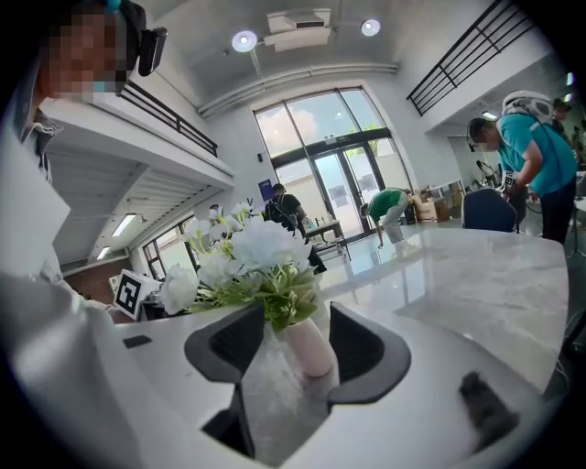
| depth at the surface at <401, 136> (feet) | 9.8 |
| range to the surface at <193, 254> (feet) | 13.0 |
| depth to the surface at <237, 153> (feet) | 10.8 |
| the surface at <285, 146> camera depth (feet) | 11.3 |
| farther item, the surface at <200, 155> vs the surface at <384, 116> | surface at <384, 116> |
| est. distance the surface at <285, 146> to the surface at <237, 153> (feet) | 4.3 |
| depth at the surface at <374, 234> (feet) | 11.8 |
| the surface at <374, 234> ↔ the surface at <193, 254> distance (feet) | 18.4 |
